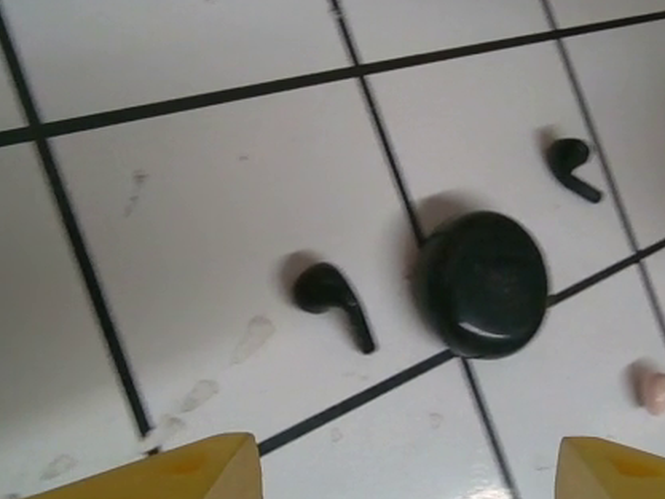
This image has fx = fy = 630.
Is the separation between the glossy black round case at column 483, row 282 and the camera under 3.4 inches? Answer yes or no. No.
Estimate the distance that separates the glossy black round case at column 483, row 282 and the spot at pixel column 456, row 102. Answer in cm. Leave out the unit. 7.2
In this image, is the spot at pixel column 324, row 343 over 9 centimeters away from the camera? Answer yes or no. Yes.
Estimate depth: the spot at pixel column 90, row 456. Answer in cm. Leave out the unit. 16.3
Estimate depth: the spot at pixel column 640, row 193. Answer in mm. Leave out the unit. 261
